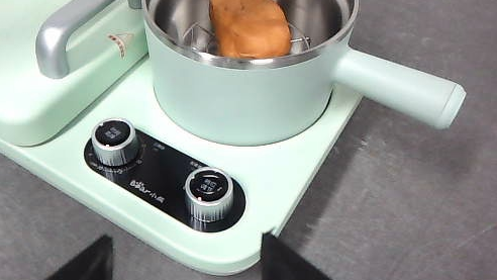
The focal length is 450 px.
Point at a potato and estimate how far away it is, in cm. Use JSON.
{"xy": [249, 20], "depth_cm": 32.5}
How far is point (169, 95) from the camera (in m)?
0.355
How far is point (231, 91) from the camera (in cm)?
31.1
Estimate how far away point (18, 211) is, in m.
0.389
